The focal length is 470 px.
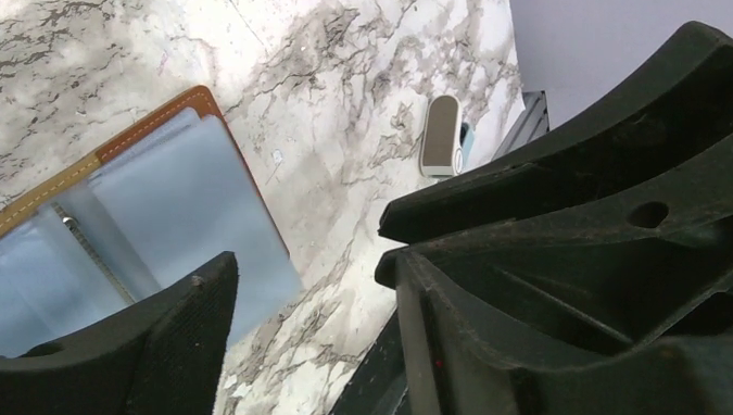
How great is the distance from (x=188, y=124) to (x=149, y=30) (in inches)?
1.58

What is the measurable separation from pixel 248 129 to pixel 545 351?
190 mm

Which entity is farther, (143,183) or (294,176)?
(294,176)

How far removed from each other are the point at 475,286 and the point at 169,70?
149 mm

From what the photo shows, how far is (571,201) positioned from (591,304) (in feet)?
0.12

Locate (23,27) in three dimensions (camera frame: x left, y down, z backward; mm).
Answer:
(114, -60, -147)

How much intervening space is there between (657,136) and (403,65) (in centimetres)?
22.5

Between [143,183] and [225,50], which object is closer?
[143,183]

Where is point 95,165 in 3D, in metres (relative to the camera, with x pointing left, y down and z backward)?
(0.102, -0.016, -0.169)

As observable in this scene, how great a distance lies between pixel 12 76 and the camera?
0.479 ft

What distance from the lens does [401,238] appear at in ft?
0.58

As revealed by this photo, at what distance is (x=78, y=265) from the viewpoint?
15.9 centimetres

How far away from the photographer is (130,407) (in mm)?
70

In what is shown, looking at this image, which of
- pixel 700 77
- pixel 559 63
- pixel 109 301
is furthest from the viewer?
pixel 559 63

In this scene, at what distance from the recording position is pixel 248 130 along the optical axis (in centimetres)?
23.1

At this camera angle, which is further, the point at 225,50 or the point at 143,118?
the point at 225,50

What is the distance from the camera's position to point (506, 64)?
1.771 feet

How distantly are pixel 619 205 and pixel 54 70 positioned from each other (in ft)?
0.61

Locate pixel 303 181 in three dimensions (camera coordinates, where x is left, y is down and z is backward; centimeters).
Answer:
(3.6, -1.5, -26.8)

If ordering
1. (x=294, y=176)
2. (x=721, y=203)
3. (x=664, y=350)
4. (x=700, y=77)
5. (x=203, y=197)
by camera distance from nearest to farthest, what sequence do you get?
(x=664, y=350)
(x=721, y=203)
(x=700, y=77)
(x=203, y=197)
(x=294, y=176)

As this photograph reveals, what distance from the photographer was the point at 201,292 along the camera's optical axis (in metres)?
0.11

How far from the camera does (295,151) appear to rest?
0.857 feet

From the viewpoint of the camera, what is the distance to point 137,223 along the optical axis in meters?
0.18
